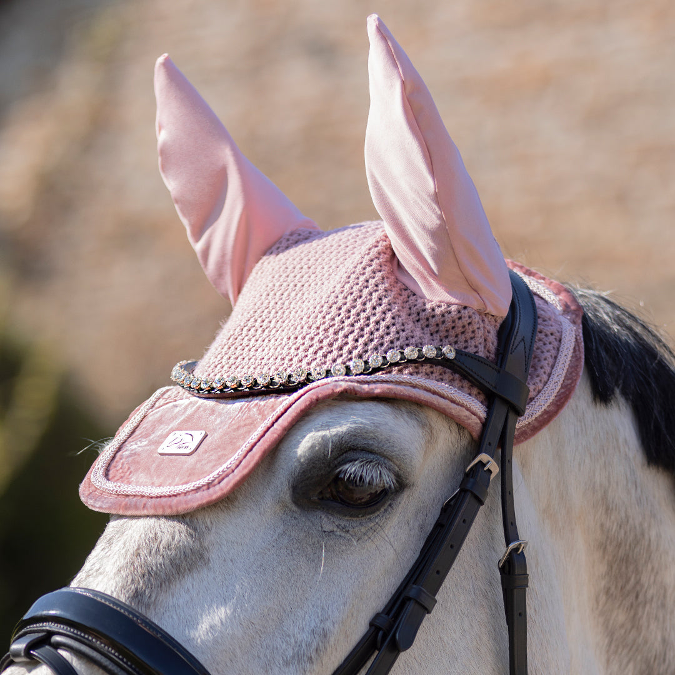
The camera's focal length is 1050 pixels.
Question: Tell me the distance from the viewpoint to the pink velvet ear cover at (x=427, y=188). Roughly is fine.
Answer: 575 mm

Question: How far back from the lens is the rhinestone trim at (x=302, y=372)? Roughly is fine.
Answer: 589 mm

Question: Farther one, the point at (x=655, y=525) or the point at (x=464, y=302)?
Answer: the point at (x=655, y=525)

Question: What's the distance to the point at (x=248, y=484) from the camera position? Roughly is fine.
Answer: 574 mm

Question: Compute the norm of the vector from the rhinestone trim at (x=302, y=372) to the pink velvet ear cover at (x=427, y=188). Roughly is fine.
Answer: 124 mm

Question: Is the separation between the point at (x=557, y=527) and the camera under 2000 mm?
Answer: yes

